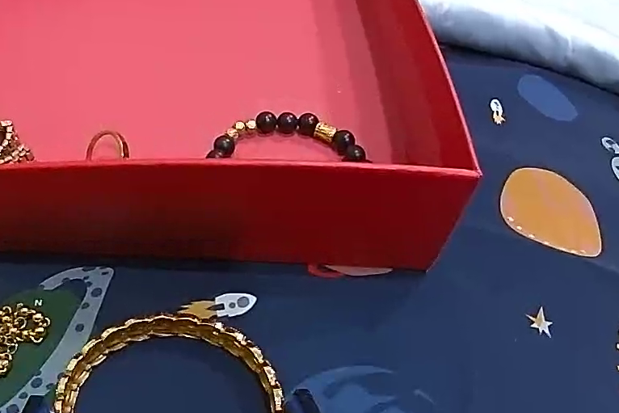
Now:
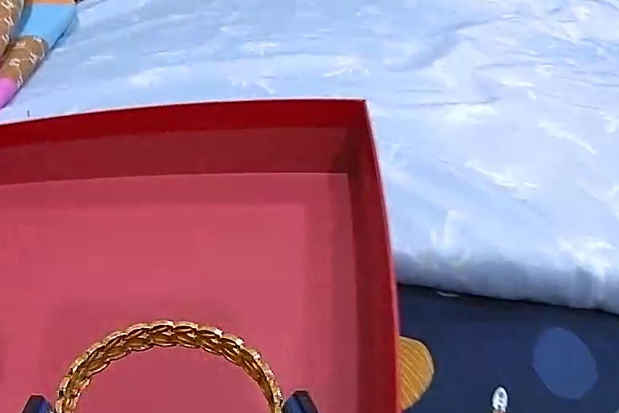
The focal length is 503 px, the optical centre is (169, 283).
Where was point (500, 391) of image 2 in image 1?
[495, 102]
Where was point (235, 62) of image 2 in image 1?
out of view
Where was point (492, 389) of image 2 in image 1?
[488, 100]
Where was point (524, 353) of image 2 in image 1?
[510, 85]
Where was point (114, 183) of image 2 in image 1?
out of view
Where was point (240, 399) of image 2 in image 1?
[269, 67]
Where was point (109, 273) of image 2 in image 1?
[133, 4]
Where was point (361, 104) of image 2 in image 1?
out of view
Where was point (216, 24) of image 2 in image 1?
out of view
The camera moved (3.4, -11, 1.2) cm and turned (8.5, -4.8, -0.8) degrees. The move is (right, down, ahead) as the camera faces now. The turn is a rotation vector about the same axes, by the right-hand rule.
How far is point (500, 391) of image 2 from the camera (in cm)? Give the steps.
Match in image 1: (495, 102)
Lens distortion: too large to triangulate
Estimated depth ≈ 19.0 cm
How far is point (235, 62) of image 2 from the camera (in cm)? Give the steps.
Match in image 1: out of view, so can't triangulate
Estimated depth ≈ 42.3 cm
